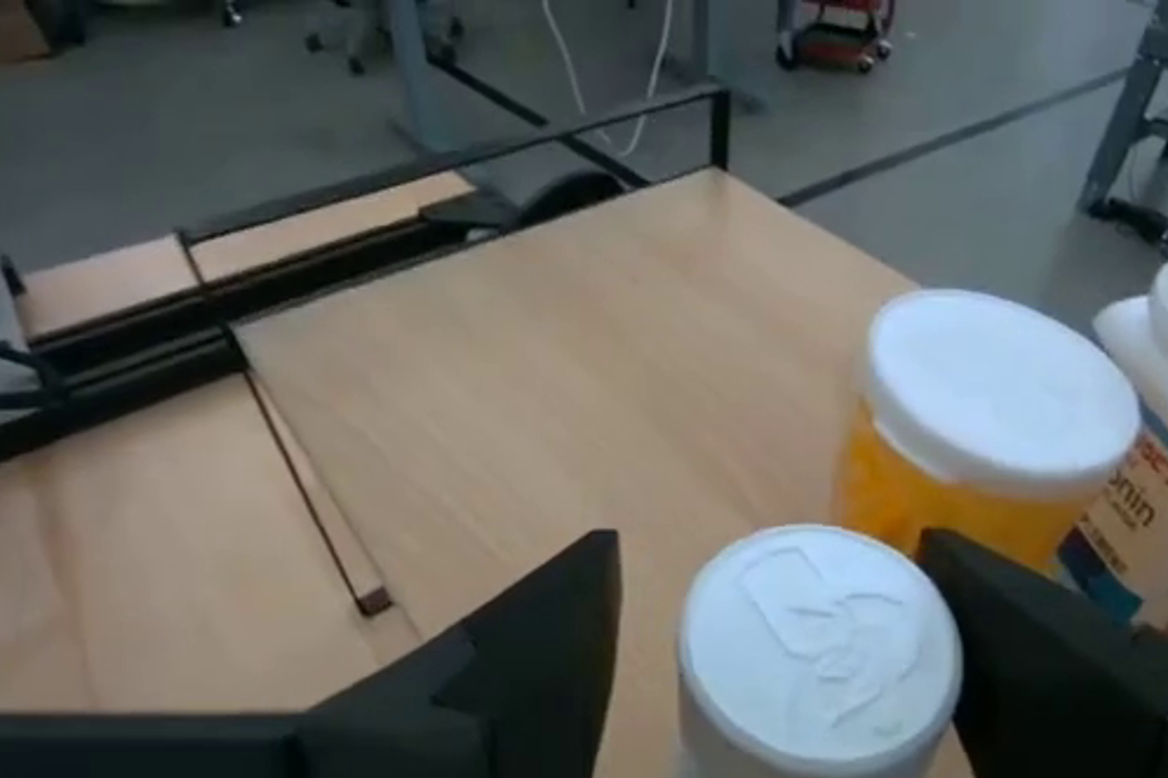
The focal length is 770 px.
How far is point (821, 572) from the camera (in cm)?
9.2
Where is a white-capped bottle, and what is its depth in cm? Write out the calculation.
Position in the image: (816, 640)
Edges: (680, 685), (960, 685)
Apparent size = 960 - 680 = 280 px
Actual size: about 3.1 cm
Distance = focal length * actual size / apparent size = 770 * 3.1 / 280 = 8.5 cm
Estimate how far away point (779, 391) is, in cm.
22.5
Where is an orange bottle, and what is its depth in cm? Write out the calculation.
Position in the image: (990, 447)
Edges: (859, 406), (1119, 461)
Apparent size = sqrt((1119 - 859)^2 + (461 - 406)^2) = 266 px
Actual size: about 4.0 cm
Distance = focal length * actual size / apparent size = 770 * 4.0 / 266 = 11.6 cm
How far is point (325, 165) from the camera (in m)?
2.360
